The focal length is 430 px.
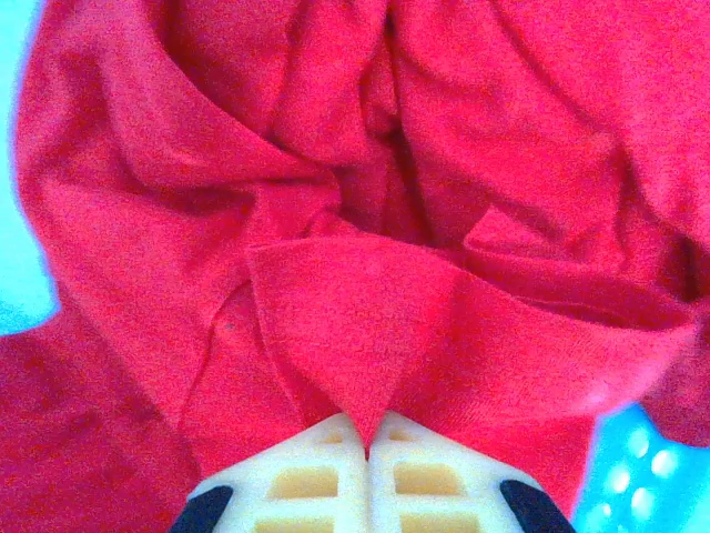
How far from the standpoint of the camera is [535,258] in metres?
0.106

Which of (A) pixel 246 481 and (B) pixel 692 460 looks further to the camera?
(B) pixel 692 460

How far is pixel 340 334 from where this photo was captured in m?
0.095

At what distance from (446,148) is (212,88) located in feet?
0.184

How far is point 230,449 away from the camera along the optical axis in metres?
0.118

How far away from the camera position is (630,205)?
0.109 metres

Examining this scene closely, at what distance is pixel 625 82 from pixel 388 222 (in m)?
0.063

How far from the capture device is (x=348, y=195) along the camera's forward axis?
0.115m

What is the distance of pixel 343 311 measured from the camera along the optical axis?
95 millimetres

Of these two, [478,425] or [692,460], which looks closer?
[478,425]

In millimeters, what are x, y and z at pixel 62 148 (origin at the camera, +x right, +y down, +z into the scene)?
(-80, -32, 116)

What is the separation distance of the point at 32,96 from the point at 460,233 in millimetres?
120

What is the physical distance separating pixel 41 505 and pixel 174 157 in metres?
0.114

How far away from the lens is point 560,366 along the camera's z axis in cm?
9.4

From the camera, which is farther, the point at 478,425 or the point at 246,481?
the point at 478,425

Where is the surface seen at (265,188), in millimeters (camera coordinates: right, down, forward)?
(-23, -20, 107)

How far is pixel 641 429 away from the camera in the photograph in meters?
0.125

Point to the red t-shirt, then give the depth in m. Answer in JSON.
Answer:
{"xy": [334, 200], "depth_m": 0.112}
